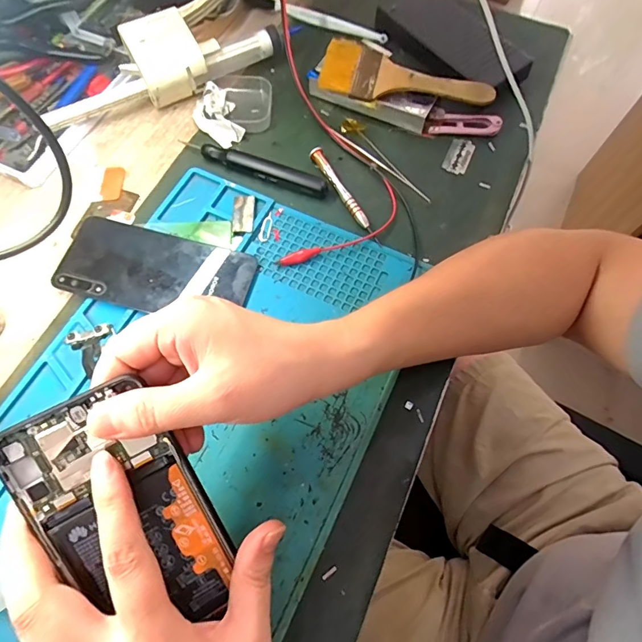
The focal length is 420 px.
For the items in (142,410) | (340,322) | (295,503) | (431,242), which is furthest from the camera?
(431,242)

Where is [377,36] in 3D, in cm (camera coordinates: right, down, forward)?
(6.3, -31.6, 46.8)

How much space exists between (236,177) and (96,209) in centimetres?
12.9

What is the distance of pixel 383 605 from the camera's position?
1.506 feet

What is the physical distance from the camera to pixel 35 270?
1.187 feet

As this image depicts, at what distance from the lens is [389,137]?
41.3 cm

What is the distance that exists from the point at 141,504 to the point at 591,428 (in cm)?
68.8

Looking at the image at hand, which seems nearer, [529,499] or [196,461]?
[196,461]

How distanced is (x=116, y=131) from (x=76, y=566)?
388 millimetres

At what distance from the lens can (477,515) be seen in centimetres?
53.4

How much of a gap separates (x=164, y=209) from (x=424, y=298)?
250 mm

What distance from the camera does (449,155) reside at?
16.15 inches

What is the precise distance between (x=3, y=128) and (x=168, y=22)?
18.6cm

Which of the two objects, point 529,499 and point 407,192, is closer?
point 407,192

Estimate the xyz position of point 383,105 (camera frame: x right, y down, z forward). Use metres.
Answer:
(0.061, -0.211, 0.413)

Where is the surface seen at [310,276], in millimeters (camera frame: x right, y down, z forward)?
(-9, -38, 356)

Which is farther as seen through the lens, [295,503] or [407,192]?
[407,192]

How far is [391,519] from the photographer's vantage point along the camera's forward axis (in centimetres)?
28.4

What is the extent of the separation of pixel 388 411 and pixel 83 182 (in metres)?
0.343

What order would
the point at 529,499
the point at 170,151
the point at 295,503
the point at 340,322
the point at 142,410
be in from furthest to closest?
1. the point at 529,499
2. the point at 170,151
3. the point at 295,503
4. the point at 340,322
5. the point at 142,410

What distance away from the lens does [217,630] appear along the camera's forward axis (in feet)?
0.700

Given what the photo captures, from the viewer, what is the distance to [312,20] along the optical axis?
477 millimetres

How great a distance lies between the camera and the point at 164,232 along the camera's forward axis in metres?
0.364
